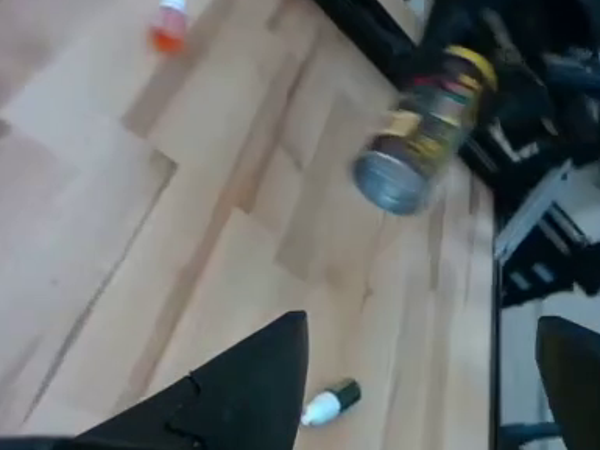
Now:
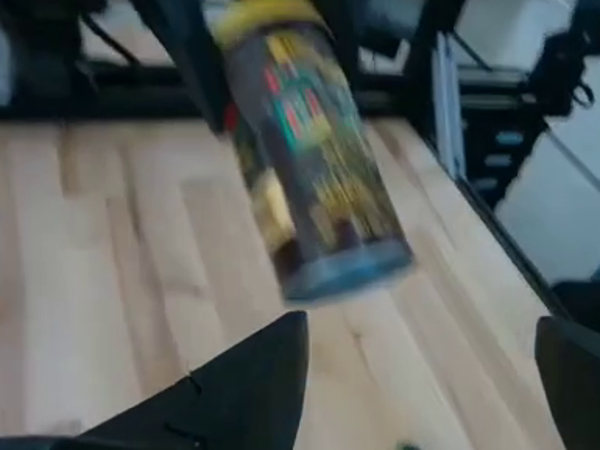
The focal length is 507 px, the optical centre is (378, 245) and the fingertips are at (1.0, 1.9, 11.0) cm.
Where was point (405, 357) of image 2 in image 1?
[387, 333]
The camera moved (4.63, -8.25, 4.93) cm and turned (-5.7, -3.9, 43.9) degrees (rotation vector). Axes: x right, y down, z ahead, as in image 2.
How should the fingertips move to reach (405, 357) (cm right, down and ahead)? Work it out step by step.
In image 1: (387, 333)
Lens distortion: small
Corrected for the turn = (387, 333) rotated by (5.7, 3.9, -43.9) degrees = (458, 244)
Shift in y = 244 - 357 = -113 px
Pixels from centre = 244 - 245 = -1 px
Depth = (focal length × move down - pixels from centre × move ahead) / shift = (507 × (-8.25) - (-1) × 4.93) / (-113) = (-4182.75 - (-4.93)) / (-113) = -4177.82 / (-113) = 37.0 cm
Right of the camera = (x - centre x) × depth / focal length = (405 - 378) × 37.0 / 507 = 2.0 cm
Down from the camera = (y - centre y) × depth / focal length = (357 - 245) × 37.0 / 507 = 8.2 cm
Offset = (right, down, depth) - fingertips = (2.0, 8.2, 37.0) - (1.0, 1.9, 11.0) = (1.0, 6.3, 26.0) cm
Between the fingers? no
